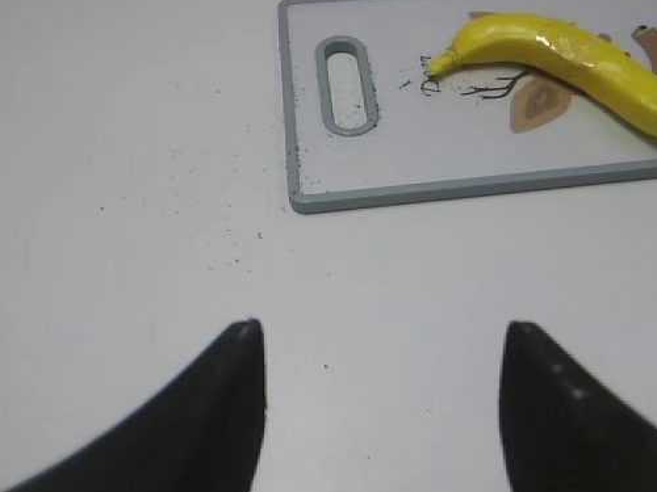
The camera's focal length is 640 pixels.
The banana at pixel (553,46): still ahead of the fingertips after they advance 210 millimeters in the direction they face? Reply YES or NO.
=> YES
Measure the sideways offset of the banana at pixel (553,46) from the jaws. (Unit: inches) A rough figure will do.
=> 5 inches to the right
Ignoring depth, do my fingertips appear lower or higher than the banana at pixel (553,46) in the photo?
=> lower
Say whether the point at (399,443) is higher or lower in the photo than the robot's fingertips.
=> lower
